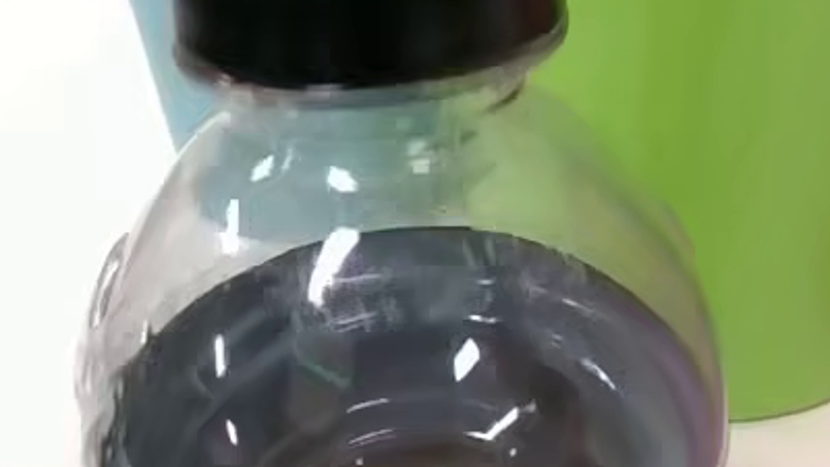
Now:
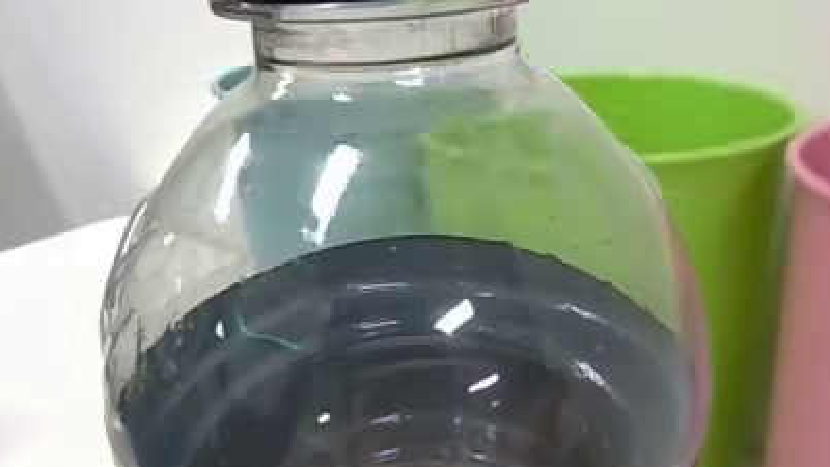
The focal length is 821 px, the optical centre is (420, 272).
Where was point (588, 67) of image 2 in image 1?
out of view
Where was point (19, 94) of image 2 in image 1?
out of view
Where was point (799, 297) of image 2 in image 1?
out of view
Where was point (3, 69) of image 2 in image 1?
out of view
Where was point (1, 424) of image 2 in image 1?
out of view
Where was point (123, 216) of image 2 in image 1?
out of view
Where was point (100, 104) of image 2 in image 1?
out of view
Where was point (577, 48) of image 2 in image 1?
out of view
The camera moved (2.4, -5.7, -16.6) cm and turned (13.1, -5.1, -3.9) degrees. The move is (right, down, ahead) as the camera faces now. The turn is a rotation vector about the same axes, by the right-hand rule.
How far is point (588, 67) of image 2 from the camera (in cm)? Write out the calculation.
In image 1: out of view, so can't triangulate
Depth by eye ≈ 47.3 cm
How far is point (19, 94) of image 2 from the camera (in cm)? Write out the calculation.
In image 1: out of view, so can't triangulate
Depth by eye ≈ 105.8 cm
